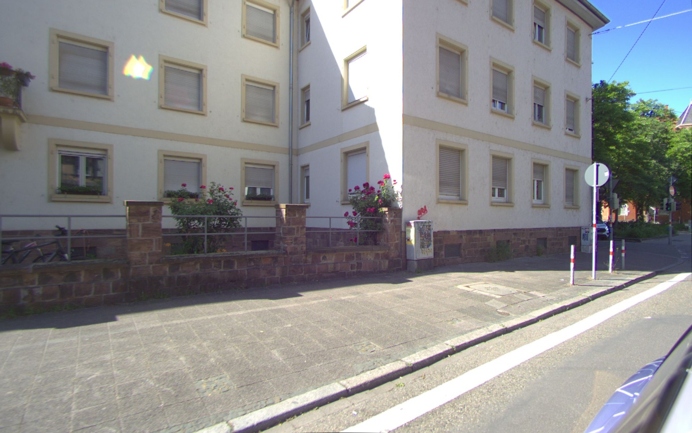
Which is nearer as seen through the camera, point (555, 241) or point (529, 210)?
point (529, 210)

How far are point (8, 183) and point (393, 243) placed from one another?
10.3 m

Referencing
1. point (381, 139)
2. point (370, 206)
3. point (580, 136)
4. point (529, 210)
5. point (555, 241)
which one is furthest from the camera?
point (580, 136)

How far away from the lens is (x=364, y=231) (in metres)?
9.80

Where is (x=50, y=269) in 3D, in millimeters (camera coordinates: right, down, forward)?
(-4305, 810, 5304)

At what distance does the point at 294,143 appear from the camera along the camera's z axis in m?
14.4

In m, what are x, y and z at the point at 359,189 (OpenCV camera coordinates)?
(0.50, -0.58, 9.67)

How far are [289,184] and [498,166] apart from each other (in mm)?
7767

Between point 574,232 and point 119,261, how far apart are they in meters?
16.5

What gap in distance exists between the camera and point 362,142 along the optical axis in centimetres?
1094

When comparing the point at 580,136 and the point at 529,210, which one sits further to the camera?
the point at 580,136

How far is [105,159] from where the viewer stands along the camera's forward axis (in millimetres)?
10899

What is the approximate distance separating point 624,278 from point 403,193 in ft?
20.1

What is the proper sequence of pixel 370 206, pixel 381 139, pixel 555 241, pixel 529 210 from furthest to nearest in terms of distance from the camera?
pixel 555 241, pixel 529 210, pixel 381 139, pixel 370 206

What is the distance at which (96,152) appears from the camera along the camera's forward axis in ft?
35.3

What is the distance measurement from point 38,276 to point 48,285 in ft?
0.64

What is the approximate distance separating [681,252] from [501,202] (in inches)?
485

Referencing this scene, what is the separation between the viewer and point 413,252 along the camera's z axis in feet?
30.5

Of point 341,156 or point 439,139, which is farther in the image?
point 341,156

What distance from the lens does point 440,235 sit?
10289 millimetres

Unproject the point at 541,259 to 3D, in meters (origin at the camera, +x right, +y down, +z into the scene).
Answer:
(6.84, 1.56, 12.24)

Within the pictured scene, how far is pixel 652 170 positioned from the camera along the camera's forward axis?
3142 cm

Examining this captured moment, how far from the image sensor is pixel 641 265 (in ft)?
38.8
